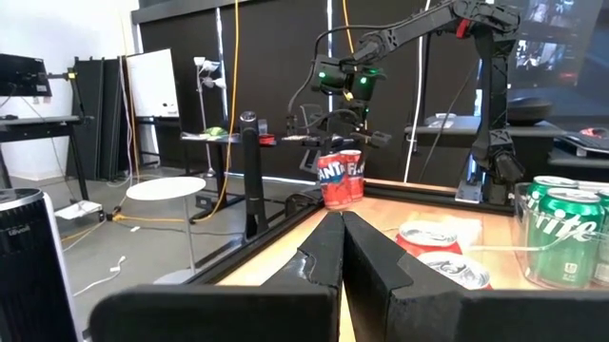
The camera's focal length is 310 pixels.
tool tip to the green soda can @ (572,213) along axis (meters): 0.245
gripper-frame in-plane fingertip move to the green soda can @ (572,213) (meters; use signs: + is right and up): [+0.320, -0.120]
